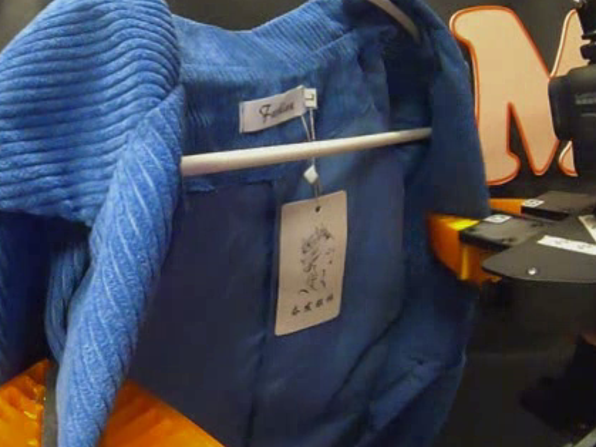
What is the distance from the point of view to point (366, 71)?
244 millimetres

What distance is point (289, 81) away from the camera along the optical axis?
204 millimetres

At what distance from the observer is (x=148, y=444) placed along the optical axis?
0.296ft

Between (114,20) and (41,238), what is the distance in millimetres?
67

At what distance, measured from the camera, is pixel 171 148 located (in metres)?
0.10

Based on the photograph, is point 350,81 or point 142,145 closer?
point 142,145

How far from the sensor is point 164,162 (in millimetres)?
98

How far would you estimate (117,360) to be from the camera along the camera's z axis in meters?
0.09

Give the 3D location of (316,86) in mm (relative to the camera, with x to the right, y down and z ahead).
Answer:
(13, -73, 218)

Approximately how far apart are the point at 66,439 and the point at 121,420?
0.02 meters

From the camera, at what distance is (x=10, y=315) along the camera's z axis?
9.7 centimetres

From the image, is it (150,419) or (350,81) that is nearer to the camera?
(150,419)

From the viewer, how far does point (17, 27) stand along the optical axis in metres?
0.62

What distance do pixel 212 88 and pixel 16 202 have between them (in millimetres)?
103

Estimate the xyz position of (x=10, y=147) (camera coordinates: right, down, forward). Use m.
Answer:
(-0.064, -0.019, 0.086)

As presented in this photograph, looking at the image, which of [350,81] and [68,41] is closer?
[68,41]

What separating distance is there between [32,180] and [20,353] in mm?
57

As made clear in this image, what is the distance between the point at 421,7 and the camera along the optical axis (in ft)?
0.80

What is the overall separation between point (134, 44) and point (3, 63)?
0.03 metres

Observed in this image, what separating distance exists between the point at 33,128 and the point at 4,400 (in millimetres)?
80

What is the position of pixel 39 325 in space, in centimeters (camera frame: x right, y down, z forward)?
(-6.7, 3.4, 10.8)
